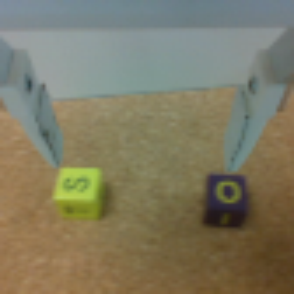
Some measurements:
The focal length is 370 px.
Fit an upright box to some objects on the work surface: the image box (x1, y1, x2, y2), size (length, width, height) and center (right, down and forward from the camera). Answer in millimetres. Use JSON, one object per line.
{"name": "purple letter cube", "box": [203, 175, 248, 228], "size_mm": [37, 34, 35], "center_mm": [69, 50, 331]}
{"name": "yellow letter cube", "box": [52, 168, 105, 220], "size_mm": [39, 33, 37], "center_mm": [-60, 44, 335]}

